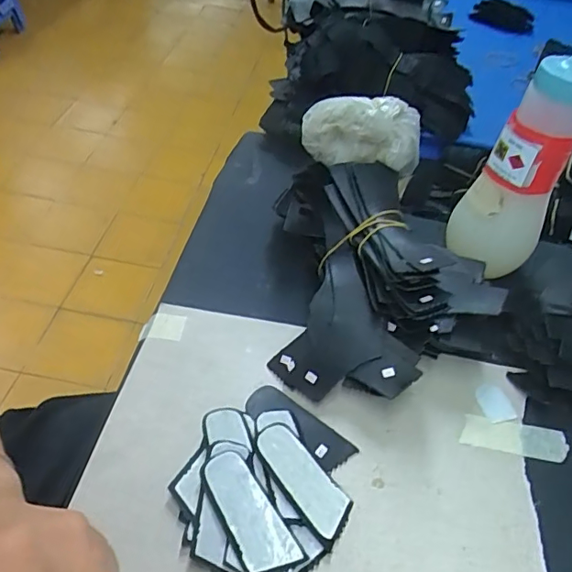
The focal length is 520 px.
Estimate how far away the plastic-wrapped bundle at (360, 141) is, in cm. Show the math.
Edge pixels: (301, 124), (419, 140)
Physical size ≈ 11.7 cm
Apparent size = √((419 − 301)² + (140 − 124)²) = 119 px
Distance from the camera = focal length × physical size / apparent size = 520 × 11.7 / 119 = 51.1 cm
